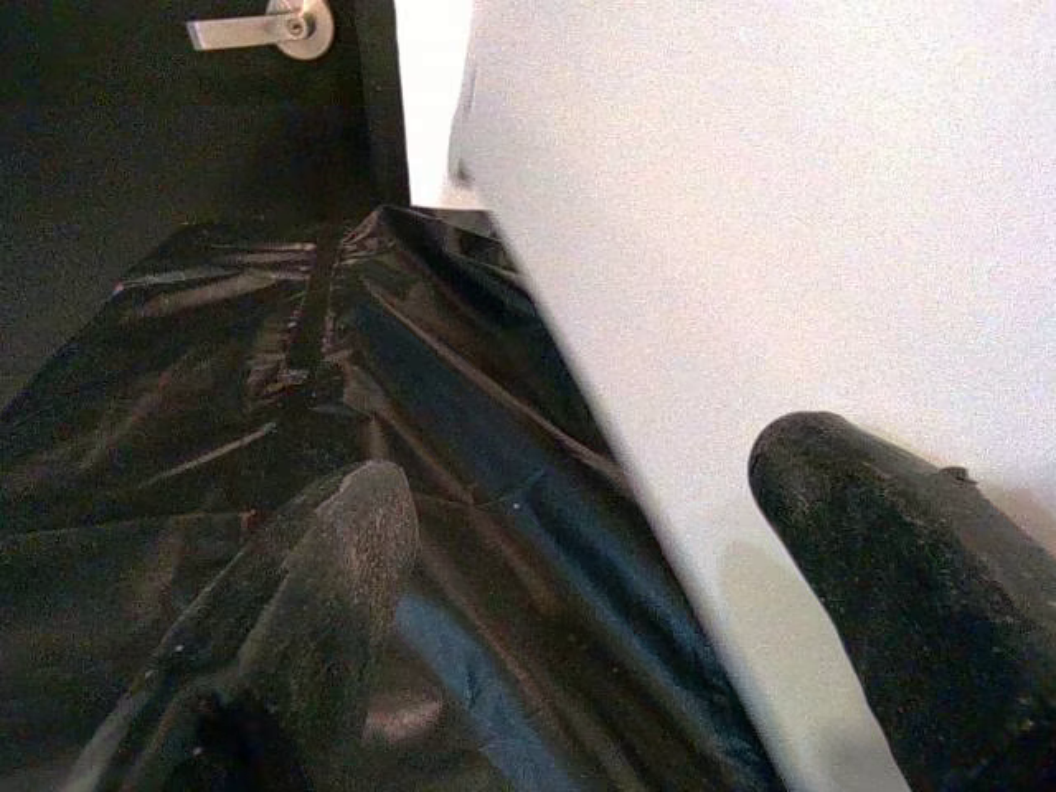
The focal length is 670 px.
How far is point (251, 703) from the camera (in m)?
0.060
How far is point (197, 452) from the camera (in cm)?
30.0
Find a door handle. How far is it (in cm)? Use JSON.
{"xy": [266, 27], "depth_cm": 62.2}
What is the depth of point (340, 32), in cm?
64.9
